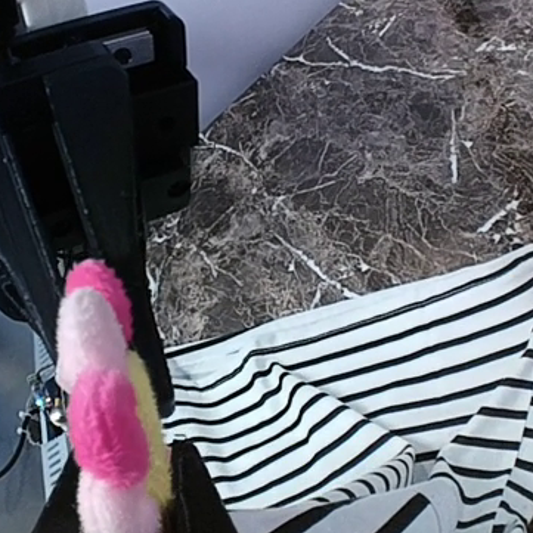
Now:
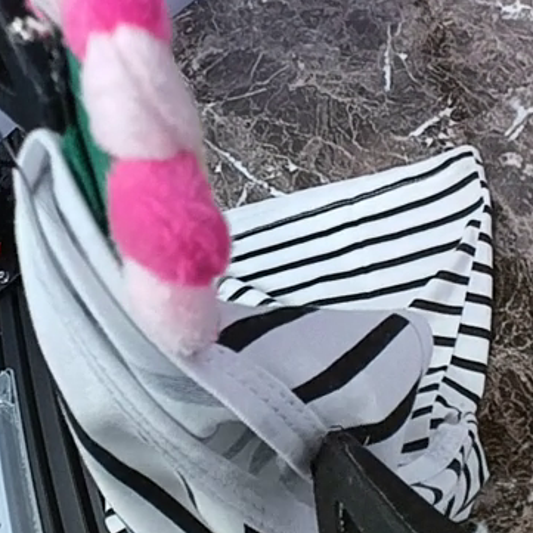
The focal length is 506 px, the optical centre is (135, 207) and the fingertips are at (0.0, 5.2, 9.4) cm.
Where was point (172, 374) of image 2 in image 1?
out of view
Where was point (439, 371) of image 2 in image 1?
[502, 475]
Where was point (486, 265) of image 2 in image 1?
out of view
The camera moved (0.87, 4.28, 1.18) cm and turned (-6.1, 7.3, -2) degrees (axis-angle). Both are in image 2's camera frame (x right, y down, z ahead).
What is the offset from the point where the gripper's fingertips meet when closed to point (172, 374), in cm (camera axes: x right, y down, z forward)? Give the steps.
In image 1: out of view, so can't triangulate
Estimated depth: about 7.5 cm
Right of the camera = (x - centre x) * depth / focal length = (172 - 135) * 7.5 / 506 = 0.5 cm
Down from the camera = (y - centre y) * depth / focal length = (374 - 207) * 7.5 / 506 = 2.5 cm
From the fingertips = (right, down, depth) - fingertips = (0.5, 2.5, 7.5) - (0.0, 5.2, 9.4) = (0.5, -2.7, -1.9) cm
Between the fingers? no
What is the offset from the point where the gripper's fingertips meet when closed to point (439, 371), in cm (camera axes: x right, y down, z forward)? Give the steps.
In image 1: (502, 475)
Lens distortion: too large to triangulate
Estimated depth: about 22.4 cm
Right of the camera: about 16.0 cm
Down from the camera: about 8.6 cm
From the fingertips = (right, down, depth) - fingertips = (16.0, 8.6, 22.4) - (0.0, 5.2, 9.4) = (16.0, 3.4, 13.0) cm
Between the fingers? no
